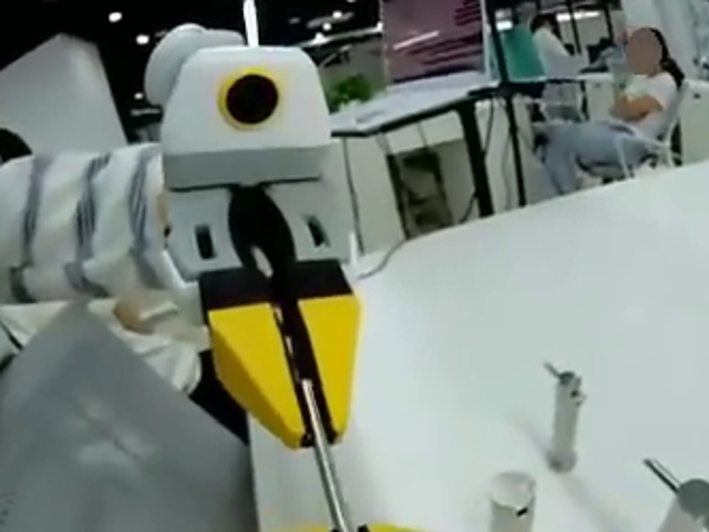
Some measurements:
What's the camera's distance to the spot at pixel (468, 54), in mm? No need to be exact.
Roughly 674 mm
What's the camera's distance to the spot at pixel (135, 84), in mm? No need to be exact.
Roughly 4923 mm
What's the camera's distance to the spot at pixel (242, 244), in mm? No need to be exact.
Roughly 180 mm
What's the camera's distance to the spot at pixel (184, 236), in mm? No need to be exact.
Roughly 171 mm
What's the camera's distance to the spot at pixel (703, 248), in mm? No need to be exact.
Roughly 409 mm
